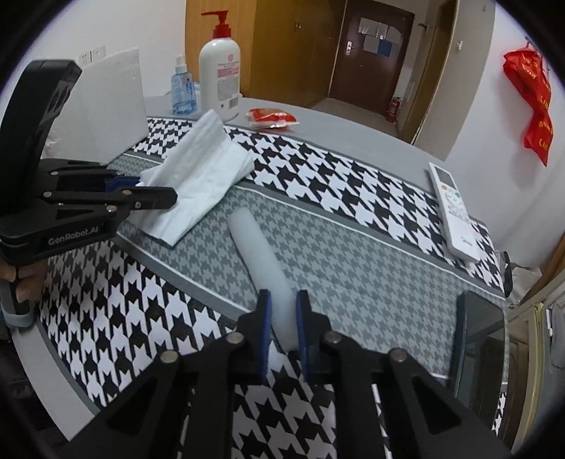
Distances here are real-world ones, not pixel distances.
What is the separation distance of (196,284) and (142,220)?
0.258 feet

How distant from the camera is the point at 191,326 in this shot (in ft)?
0.401

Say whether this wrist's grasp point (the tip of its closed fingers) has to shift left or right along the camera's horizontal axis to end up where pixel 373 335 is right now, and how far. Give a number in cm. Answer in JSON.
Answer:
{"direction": "right", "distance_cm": 6.1}

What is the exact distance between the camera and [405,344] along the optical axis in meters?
0.124

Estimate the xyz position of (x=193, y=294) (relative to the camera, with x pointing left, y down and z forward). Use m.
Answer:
(0.061, 0.037, 0.136)

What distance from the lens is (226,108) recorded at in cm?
29.0

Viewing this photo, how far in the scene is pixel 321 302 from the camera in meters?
0.142

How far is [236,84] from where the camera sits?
0.278 meters

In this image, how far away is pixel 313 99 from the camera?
2.429 meters

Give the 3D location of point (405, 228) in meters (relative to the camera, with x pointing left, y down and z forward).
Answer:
(-0.124, -0.012, 0.195)

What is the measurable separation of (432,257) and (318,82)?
3029 millimetres

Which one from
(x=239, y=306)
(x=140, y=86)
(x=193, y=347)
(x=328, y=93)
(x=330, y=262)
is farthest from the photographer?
(x=328, y=93)

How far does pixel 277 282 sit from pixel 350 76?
3764 millimetres

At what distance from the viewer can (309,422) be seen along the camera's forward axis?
92 mm

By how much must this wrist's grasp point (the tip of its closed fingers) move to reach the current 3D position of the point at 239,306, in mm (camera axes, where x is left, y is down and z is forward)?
(29, 7, 6)

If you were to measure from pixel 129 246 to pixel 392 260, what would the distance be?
8.96 inches

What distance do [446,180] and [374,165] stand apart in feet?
0.394

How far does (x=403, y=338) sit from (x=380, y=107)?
12.399 feet

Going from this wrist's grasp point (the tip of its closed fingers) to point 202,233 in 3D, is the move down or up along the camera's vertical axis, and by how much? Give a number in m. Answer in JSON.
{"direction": "up", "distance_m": 0.042}

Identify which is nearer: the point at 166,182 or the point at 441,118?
the point at 166,182

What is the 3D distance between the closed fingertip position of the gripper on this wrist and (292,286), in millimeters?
20

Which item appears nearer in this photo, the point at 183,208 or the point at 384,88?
the point at 183,208

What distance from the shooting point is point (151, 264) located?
0.145 metres

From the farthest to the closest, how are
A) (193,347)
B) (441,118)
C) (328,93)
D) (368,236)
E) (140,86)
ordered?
(328,93)
(441,118)
(140,86)
(368,236)
(193,347)

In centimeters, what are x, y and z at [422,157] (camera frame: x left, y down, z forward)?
(-26.0, -15.4, 31.9)

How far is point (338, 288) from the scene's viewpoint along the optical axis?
0.149 metres

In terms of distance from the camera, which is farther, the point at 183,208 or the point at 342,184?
the point at 342,184
